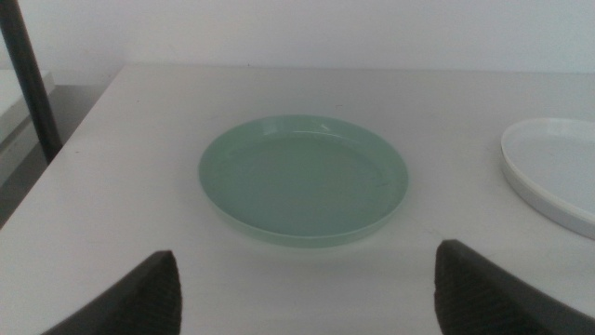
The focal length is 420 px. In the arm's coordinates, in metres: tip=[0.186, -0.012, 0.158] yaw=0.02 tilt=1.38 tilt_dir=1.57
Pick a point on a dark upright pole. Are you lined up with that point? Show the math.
Dark upright pole: at (27, 75)
Going straight down, the gripper lands: below the picture
Offset right in the picture: about -0.229 m
Offset up in the picture: about 0.269 m
Picture right, in the arm's axes = (cos(yaw), sin(yaw)) = (cos(0.02), sin(0.02)) = (1.000, 0.020)
Picture up, in the arm's axes = (-sin(yaw), cos(yaw)) = (-0.020, 1.000)
Move = offset right * picture right + offset up * picture up = -0.229 * (1.000, 0.020) + 0.269 * (-0.020, 1.000) = (-0.234, 0.264) m
Target = tip + move = (0.186, -0.012) + (-0.234, 0.264) = (-0.048, 0.252) m
Length of the move = sqrt((-0.234)^2 + 0.264^2) = 0.353 m
Lined up (within 0.02 m)? 0.353 >= 0.02, so no
